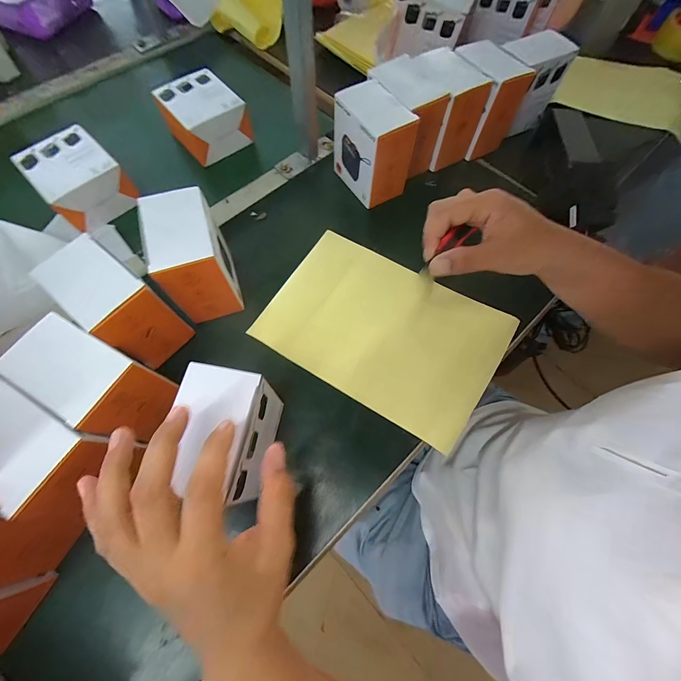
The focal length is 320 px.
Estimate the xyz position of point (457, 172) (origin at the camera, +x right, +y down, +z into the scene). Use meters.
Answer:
(0.183, -0.263, 0.499)

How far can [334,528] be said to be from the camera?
1.463ft

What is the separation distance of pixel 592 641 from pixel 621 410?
16.9 cm

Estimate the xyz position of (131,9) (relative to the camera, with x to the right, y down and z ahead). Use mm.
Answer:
(-469, -742, 704)

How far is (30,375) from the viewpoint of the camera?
268 millimetres

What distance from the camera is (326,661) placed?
82.3 centimetres

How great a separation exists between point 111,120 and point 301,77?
1.549ft

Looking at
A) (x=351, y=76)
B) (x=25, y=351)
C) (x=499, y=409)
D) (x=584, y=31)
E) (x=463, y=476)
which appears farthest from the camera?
(x=584, y=31)

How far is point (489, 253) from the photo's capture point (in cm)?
27.2

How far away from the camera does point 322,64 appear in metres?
0.599

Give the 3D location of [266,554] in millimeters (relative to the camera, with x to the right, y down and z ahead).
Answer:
(-44, 128, 191)

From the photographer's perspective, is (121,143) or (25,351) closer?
(25,351)

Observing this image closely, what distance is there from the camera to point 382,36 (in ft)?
1.744

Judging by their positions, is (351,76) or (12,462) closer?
(12,462)

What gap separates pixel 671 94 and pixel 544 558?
3.049 feet

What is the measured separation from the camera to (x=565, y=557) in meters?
0.216

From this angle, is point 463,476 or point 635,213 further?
point 635,213

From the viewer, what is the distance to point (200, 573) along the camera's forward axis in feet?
0.558

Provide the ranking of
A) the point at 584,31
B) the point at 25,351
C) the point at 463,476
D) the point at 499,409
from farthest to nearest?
the point at 584,31, the point at 499,409, the point at 463,476, the point at 25,351

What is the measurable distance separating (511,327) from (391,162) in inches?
10.28

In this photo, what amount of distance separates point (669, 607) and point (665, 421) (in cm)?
14.1

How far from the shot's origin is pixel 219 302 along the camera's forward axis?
14.99 inches

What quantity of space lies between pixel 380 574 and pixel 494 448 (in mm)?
231
